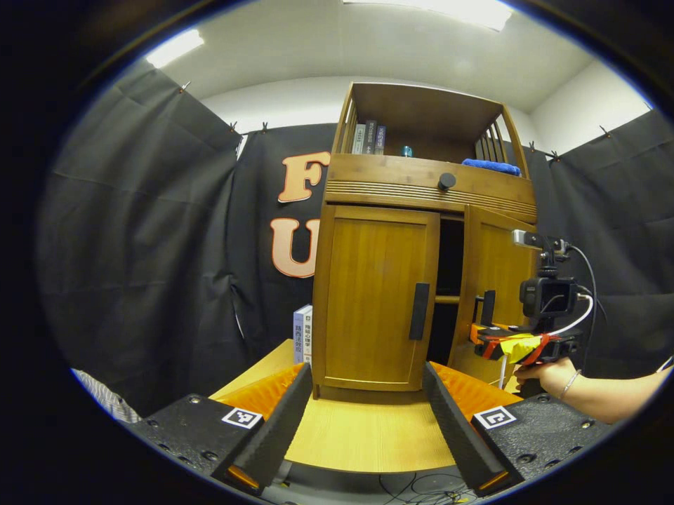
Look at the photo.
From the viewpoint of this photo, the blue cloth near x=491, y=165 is 47.4 cm away.
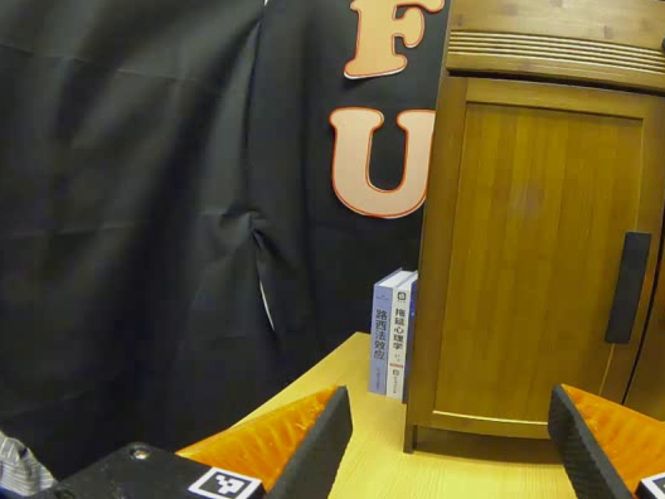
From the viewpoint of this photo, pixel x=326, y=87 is 106.7 cm away.
